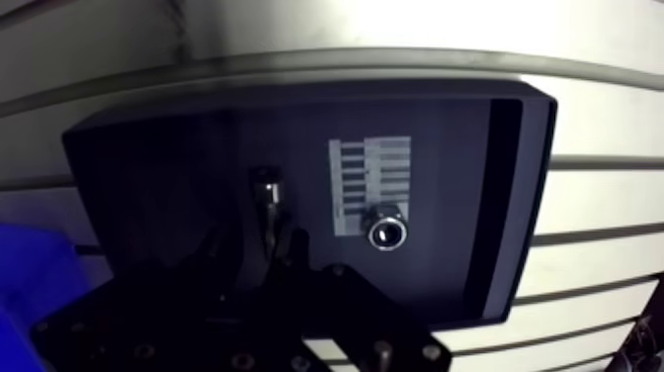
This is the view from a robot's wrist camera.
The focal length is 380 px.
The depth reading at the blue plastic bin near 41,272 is 6.6 in.
